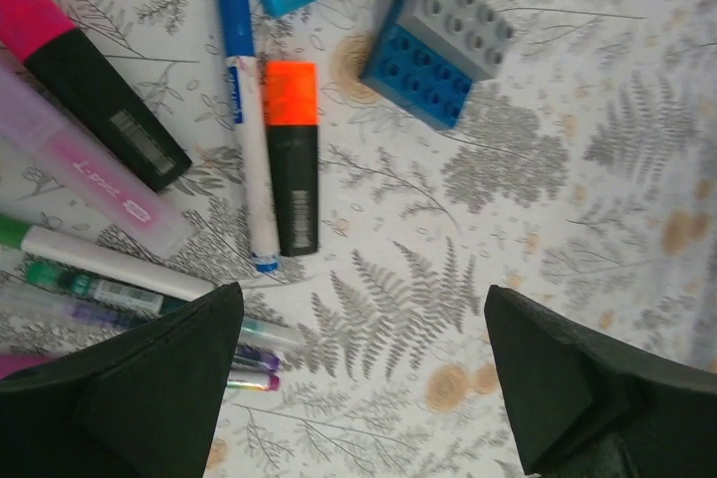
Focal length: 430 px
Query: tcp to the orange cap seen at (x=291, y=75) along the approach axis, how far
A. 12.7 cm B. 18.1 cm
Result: A
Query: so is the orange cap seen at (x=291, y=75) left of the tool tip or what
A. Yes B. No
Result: A
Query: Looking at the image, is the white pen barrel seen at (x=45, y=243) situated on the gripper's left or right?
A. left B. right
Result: A
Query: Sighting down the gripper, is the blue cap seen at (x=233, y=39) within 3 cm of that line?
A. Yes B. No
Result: B
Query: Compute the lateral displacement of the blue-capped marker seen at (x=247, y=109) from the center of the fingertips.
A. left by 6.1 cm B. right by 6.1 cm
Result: A
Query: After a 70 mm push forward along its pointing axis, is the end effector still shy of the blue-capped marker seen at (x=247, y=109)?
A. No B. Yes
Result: B
